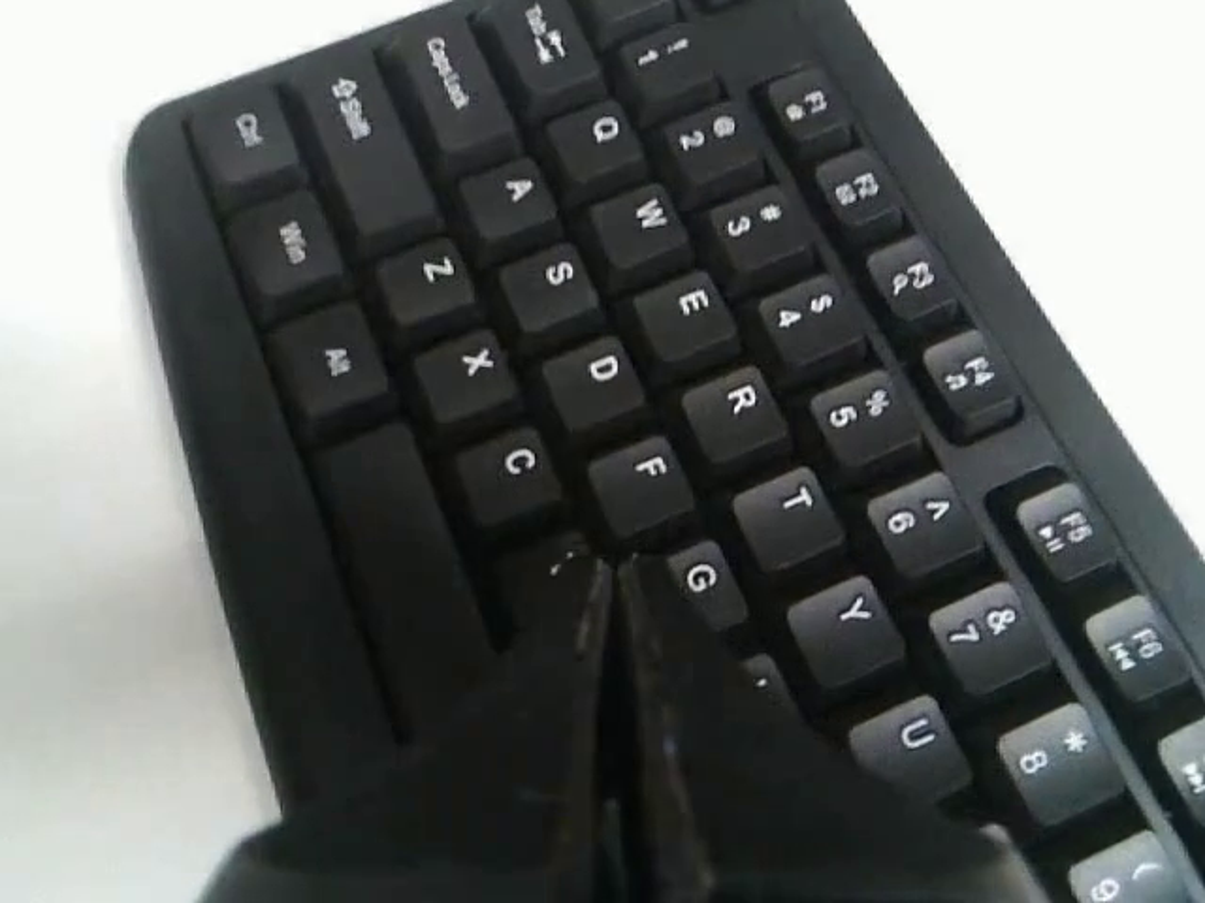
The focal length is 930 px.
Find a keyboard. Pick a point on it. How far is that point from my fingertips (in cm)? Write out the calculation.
Where the fingertips would meet: at (613, 673), depth ≈ 12.0 cm
Keyboard: at (524, 283), depth ≈ 16.0 cm
Forward = object depth − fingertip depth = 16.0 − 12.0 = 4.0 cm
Right of the fingertips ≈ -1.5 cm
Down from the fingertips ≈ -5.6 cm
Total distance = √(forward² + right² + down²) = √(4.0² + (-1.5)² + (-5.6)²) = 7.0 cm
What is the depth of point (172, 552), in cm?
16.1
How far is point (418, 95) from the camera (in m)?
0.173
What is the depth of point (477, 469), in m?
0.150
